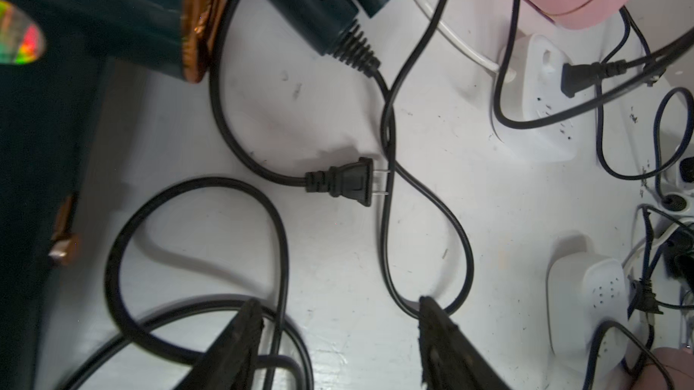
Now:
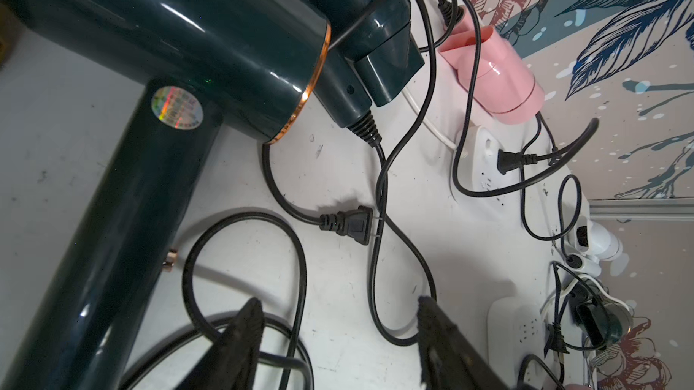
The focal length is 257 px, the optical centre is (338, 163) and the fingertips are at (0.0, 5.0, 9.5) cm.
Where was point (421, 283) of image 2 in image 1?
[453, 247]
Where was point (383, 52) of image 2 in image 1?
out of view
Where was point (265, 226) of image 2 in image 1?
[229, 194]
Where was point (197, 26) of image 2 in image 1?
out of view
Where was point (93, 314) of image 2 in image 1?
out of view
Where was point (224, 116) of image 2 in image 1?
[105, 45]
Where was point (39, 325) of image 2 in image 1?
out of view
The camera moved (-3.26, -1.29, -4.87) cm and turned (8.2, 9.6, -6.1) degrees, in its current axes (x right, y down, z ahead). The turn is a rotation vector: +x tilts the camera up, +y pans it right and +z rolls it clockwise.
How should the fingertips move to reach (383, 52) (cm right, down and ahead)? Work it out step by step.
In image 1: out of view, so can't triangulate
Depth ≈ 19.6 cm
Right of the camera ≈ 3.4 cm
Down from the camera ≈ -8.0 cm
From the fingertips = (right, down, depth) − fingertips = (3.4, -8.0, 19.6) − (0.0, 5.0, 9.5) = (3.4, -13.0, 10.1) cm
Between the fingers? no
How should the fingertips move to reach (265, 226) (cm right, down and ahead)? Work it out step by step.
In image 1: (229, 194)
Lens distortion: small
Corrected for the turn = (229, 194) rotated by (-8.2, -9.6, 6.1) degrees = (165, 221)
Shift in x = 165 − 265 = -100 px
Pixels from centre = 165 − 338 = -173 px
Depth = (focal length × move right − pixels from centre × move ahead) ÷ shift = (257 × (-3.26) − (-173) × (-4.87)) ÷ (-100) = (-837.82 − 842.51) ÷ (-100) = -1680.33 ÷ (-100) = 16.8 cm
Right of the camera ≈ -4.8 cm
Down from the camera ≈ 3.8 cm
From the fingertips = (right, down, depth) − fingertips = (-4.8, 3.8, 16.8) − (0.0, 5.0, 9.5) = (-4.8, -1.2, 7.3) cm
Between the fingers? no
